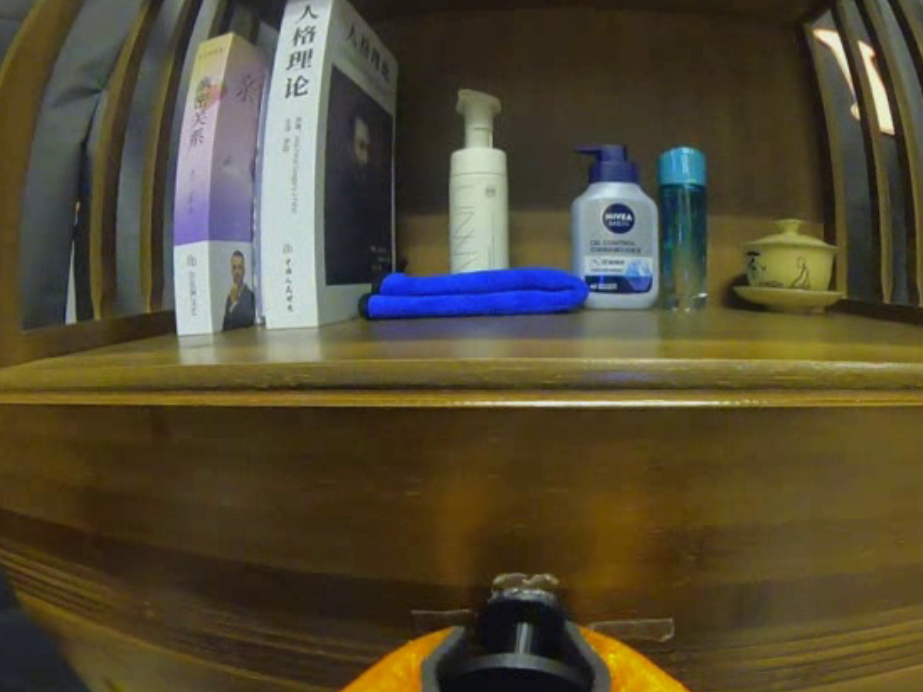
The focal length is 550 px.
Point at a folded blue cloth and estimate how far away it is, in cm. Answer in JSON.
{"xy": [476, 293], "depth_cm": 32.6}
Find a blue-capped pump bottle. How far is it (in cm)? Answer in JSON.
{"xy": [614, 230], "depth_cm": 35.4}
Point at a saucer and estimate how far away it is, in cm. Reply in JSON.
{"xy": [791, 298], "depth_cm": 37.1}
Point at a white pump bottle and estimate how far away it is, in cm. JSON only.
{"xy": [478, 188], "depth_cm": 35.7}
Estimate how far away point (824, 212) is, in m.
0.436
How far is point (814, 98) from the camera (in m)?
0.397
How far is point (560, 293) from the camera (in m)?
0.328
